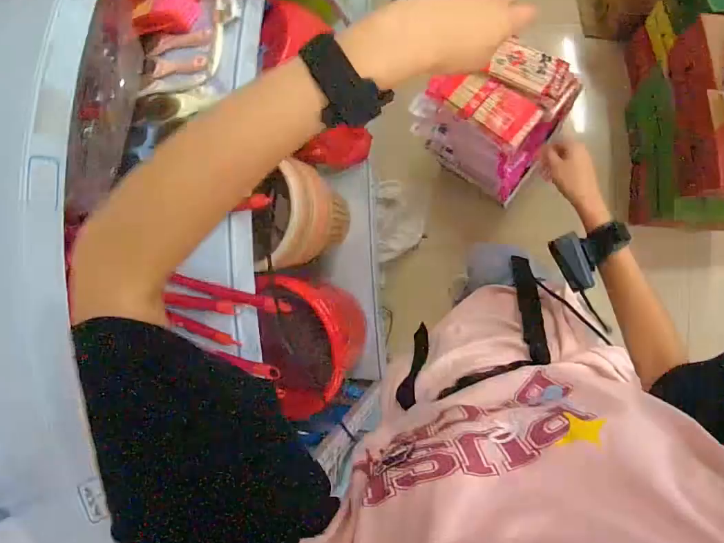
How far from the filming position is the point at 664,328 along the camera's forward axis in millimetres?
355

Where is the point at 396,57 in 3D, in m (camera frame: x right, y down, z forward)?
(0.016, -0.121, 0.219)

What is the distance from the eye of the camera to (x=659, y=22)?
0.783 metres

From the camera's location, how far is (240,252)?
2.056ft

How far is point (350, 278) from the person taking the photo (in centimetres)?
123.2

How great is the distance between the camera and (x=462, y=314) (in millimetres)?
590

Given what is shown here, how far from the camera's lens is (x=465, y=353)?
1.515ft

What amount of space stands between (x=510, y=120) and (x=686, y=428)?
749 millimetres

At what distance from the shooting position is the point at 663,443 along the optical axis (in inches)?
7.89

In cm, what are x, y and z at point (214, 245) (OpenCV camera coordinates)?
(-21.9, -3.2, 59.7)

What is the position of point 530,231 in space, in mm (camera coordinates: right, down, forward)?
(493, -112, 1176)

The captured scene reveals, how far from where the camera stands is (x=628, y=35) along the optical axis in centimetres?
95.2

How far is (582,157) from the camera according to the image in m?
0.458
